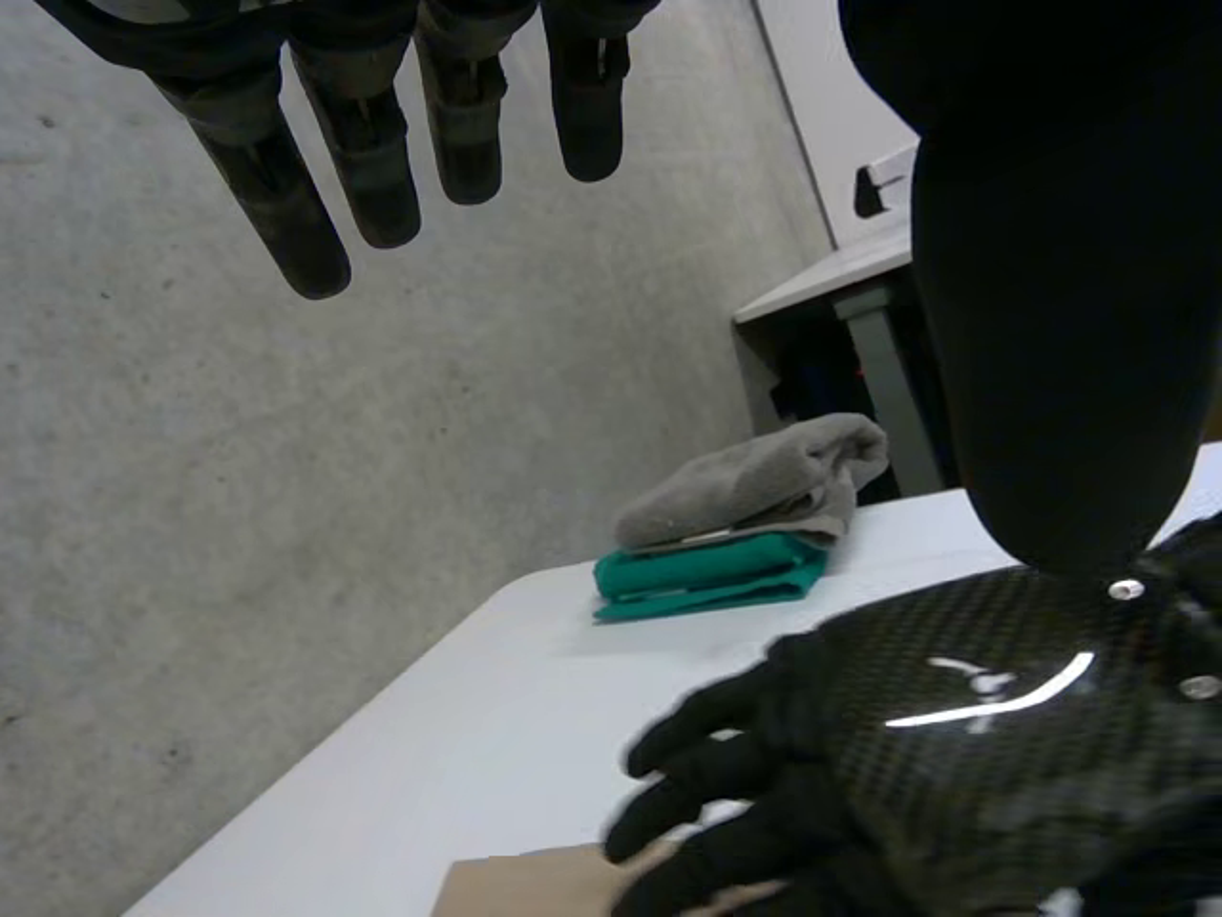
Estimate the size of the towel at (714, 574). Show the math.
Actual span ≈ 20.5 cm
Edges: (601, 589), (824, 561)
Apparent span = √((824 − 601)² + (589 − 561)²) = 225 px
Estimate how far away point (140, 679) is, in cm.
59.7
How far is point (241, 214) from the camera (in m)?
0.760
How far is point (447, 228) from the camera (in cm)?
100.8
